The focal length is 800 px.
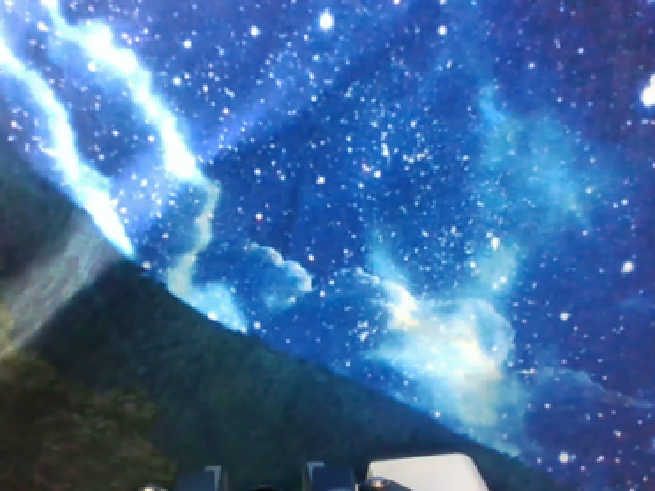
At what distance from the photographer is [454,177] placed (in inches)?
11.71

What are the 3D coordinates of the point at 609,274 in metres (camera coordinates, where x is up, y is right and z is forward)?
(-0.011, 0.109, 0.318)

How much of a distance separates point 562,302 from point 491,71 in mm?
97

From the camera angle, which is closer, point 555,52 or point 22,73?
point 22,73

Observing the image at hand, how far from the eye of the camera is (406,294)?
0.312m

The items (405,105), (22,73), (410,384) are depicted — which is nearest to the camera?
(22,73)

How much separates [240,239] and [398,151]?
0.066 meters

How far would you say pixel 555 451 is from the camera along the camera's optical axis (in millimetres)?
344

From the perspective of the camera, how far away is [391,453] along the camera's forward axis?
33.5 cm

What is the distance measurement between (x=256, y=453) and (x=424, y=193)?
127 millimetres

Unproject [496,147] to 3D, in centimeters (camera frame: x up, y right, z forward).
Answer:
(3.6, 6.1, 29.6)

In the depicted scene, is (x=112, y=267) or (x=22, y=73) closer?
(x=22, y=73)

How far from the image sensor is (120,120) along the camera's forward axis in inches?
10.84

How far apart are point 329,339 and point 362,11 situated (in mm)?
124

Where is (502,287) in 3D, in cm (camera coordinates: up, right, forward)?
(-1.6, 6.8, 31.5)

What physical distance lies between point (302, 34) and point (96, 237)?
4.08 inches

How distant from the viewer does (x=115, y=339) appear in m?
0.302

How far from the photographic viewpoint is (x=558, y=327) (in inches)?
12.74

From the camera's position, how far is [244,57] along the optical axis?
274 mm

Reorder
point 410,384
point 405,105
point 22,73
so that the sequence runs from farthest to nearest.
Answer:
point 410,384 → point 405,105 → point 22,73

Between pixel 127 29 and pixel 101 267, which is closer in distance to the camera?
pixel 127 29

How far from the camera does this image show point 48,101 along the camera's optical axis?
27.0 centimetres

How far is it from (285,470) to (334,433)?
2.7 cm
